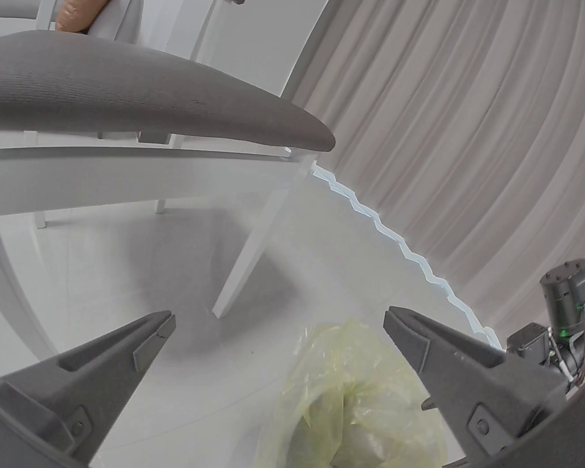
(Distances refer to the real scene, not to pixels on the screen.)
Measure the spot at pixel <241, 318> to the spot at pixel <299, 19>, straight line. A rough figure will do.
About 2154 millimetres
What's the depth of the spot at pixel <373, 125> in this frame? A rough figure will do.
About 1355 millimetres
the spot at pixel <299, 19> vs the spot at pixel <241, 318>, which is further away
The spot at pixel <299, 19>
The spot at pixel <404, 154>: less than 2000 millimetres from camera? Answer yes or no.
Yes
distance the spot at pixel <404, 154> and the spot at pixel <373, 125>
A rough figure will do.
About 285 millimetres
What's the camera's distance to the spot at pixel <212, 259>? A rough figure will do.
About 610 millimetres
